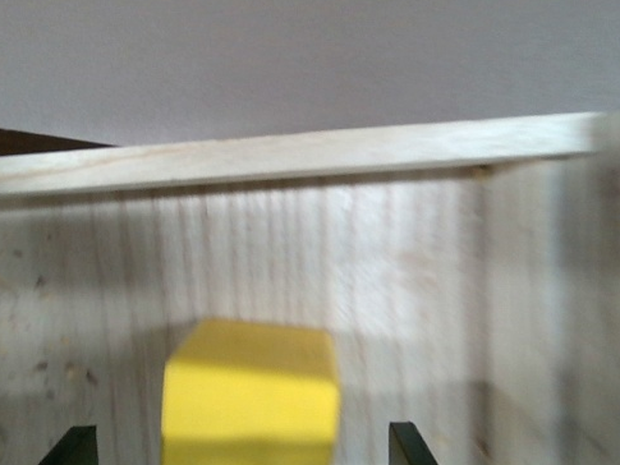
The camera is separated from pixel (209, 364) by 5.9 in.
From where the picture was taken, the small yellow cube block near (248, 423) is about 5.8 in away.
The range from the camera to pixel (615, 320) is 5.1 in.
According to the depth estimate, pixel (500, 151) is 5.3 in from the camera.
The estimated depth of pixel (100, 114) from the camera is 11.5 in.
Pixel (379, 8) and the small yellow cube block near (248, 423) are 8.9 in apart.
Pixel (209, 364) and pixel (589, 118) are 4.9 in apart.
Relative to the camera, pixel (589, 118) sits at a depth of 5.1 in.
